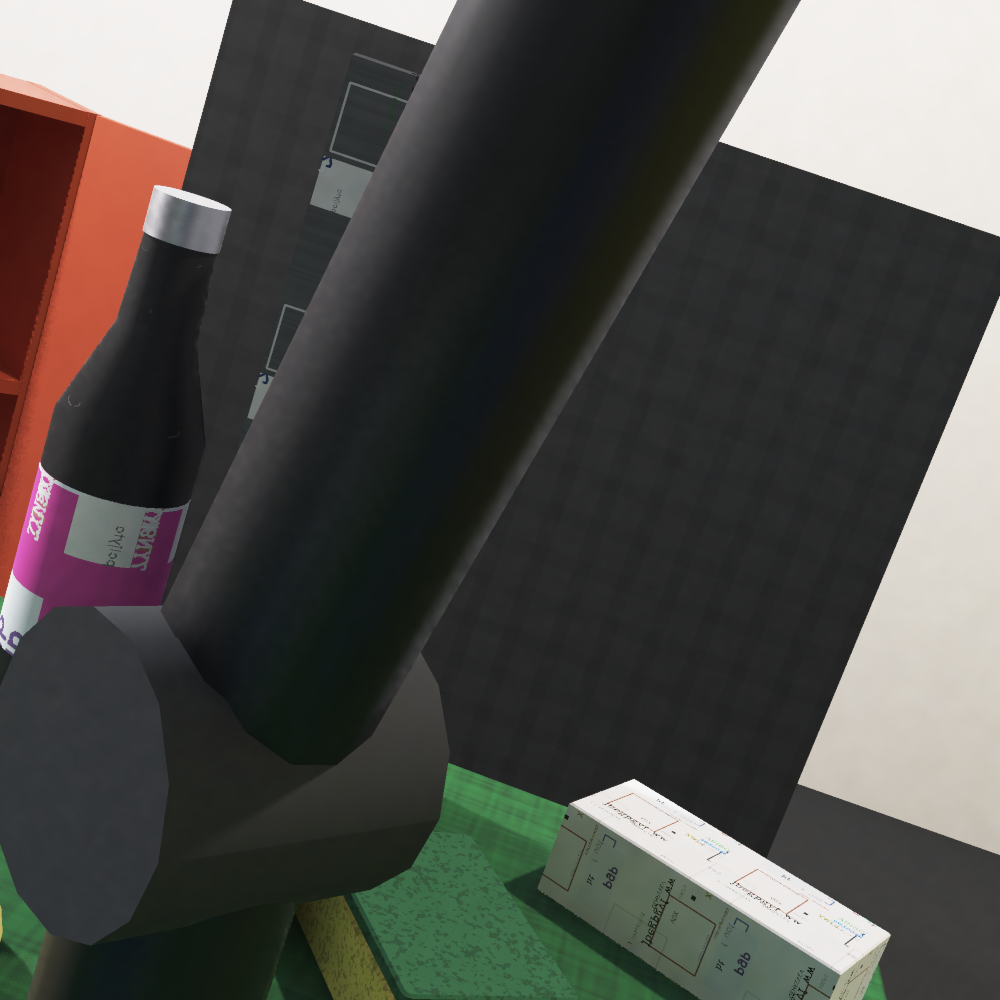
what is distance between the bottle at (124, 436) and pixel (85, 996)
No need to be exact.

approximately 26 cm

Camera distance of the box at (704, 904)? No need to be exact.

approximately 58 cm

What distance separates the bottle at (124, 436) from the camera? No need to be exact.

approximately 55 cm

Checking: how far is pixel (957, 862) from my camera right now? No need to be exact.

approximately 285 cm

Looking at this photo, what's the depth of pixel (229, 977)? No need to be exact.

approximately 34 cm

Looking at this photo, what's the depth of pixel (530, 308)? No need to be exact.

approximately 27 cm

